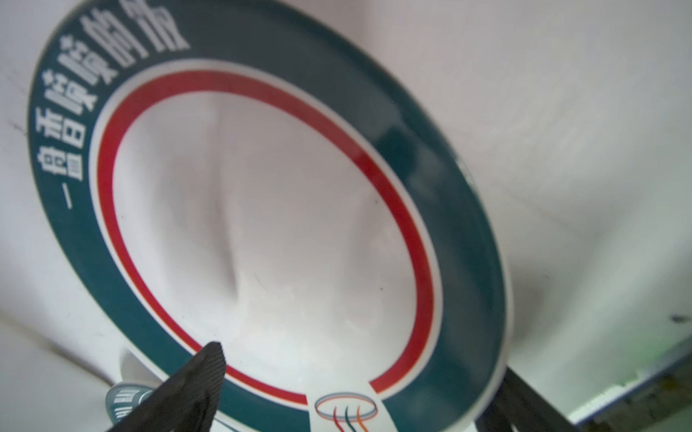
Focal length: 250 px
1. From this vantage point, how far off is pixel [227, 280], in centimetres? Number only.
11.3
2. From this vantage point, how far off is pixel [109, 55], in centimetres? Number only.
7.6
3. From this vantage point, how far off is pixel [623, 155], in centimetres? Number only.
5.8
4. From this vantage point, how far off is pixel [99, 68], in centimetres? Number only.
7.8
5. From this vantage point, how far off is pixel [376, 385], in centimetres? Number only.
11.3
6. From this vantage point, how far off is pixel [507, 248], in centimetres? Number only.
7.6
